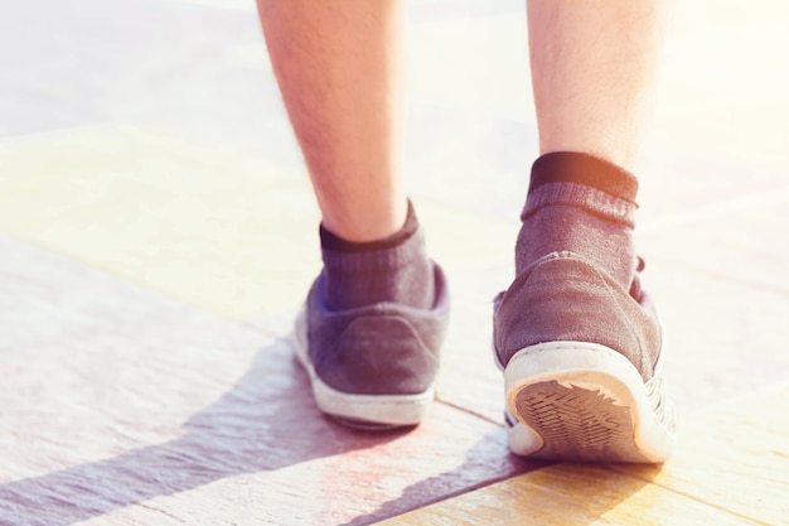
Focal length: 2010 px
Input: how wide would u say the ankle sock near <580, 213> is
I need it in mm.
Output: 86 millimeters
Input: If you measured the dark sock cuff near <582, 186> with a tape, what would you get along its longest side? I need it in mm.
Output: 70 millimeters
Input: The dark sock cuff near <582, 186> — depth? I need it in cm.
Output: 135.5 centimeters
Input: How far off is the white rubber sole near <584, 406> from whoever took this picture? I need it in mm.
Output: 1300 millimeters
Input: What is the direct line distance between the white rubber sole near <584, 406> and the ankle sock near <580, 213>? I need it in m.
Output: 0.136 meters
